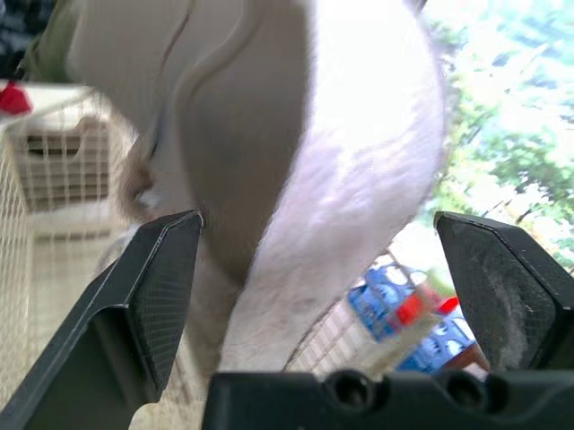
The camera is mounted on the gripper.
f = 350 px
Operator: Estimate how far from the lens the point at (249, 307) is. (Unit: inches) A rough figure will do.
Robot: approximately 4 in
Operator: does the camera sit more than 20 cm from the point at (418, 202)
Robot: no
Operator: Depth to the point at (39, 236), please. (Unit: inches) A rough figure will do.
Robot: approximately 13 in
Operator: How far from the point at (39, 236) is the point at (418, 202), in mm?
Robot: approximately 359 mm
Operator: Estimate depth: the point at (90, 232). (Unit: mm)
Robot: approximately 350 mm
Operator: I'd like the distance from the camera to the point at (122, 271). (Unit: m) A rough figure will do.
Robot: approximately 0.07 m
